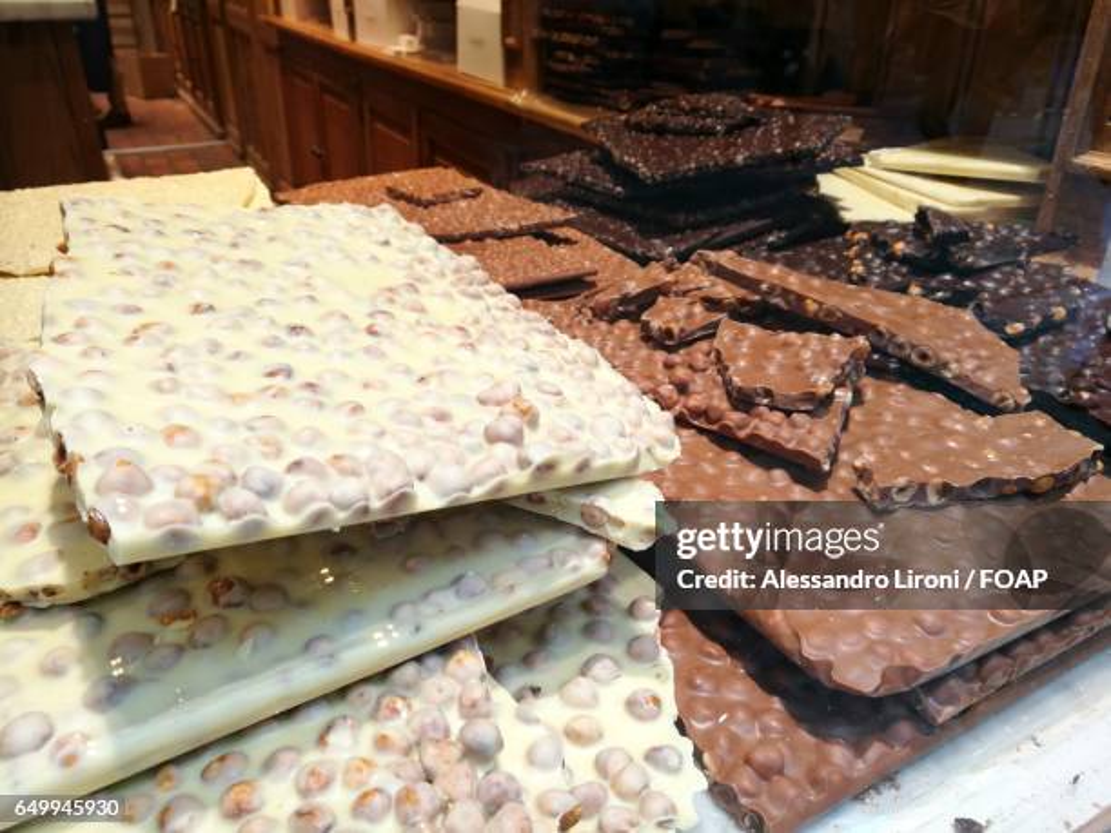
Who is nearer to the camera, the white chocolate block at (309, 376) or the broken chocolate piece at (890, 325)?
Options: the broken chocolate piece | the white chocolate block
the white chocolate block
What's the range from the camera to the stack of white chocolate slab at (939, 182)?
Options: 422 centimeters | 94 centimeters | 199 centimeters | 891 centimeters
94 centimeters
